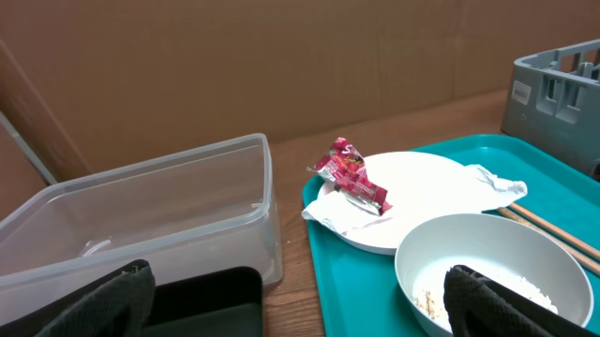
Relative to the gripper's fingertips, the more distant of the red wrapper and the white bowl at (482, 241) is the red wrapper.
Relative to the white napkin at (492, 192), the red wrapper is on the left in the image.
